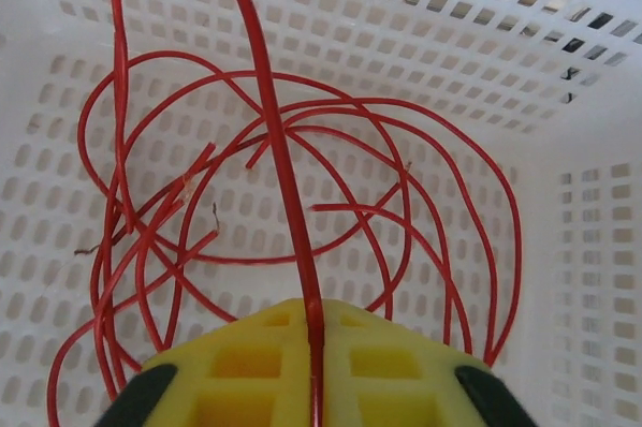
Hey, is the white perforated plastic basket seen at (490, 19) within 0.3 m of your fingertips right now? Write 1 for yes and 0 for no. 1
